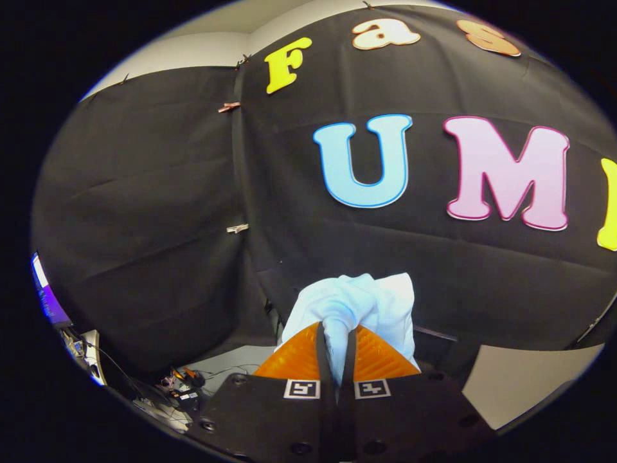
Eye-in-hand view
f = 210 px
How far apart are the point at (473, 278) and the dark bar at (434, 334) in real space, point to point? About 32.1 cm apart.
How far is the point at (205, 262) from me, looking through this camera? 96.9 cm or so.
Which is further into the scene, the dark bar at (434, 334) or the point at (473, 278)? The dark bar at (434, 334) is further.
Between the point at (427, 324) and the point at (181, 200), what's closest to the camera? the point at (427, 324)
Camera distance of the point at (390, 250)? 62.3 cm.
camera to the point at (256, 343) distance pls Approximately 128.1 cm.
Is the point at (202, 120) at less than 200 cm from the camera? yes
